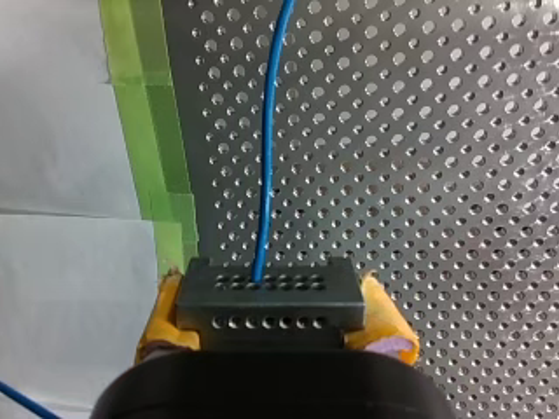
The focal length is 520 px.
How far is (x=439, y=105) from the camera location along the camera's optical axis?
401mm

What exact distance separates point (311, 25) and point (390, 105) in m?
0.084

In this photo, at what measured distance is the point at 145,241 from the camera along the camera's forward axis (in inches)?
18.83

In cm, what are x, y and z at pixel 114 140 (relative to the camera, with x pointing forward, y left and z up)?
(44.4, 14.0, 5.8)

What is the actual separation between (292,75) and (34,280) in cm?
33.1

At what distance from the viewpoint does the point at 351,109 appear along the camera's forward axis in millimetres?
410

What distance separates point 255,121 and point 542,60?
0.211 meters

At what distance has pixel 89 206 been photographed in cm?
47.2

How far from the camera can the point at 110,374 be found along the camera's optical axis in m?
0.555

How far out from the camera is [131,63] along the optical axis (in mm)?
417

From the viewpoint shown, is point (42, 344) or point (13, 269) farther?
point (42, 344)

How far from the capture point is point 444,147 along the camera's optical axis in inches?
16.25

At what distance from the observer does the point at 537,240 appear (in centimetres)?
43.7

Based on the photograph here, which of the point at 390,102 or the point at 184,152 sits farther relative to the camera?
the point at 184,152

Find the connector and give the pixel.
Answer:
[271,292]

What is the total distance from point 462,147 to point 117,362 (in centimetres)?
39.7

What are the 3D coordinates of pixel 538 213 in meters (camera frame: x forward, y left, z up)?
(0.424, -0.204, -0.004)

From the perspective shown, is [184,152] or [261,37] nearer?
[261,37]
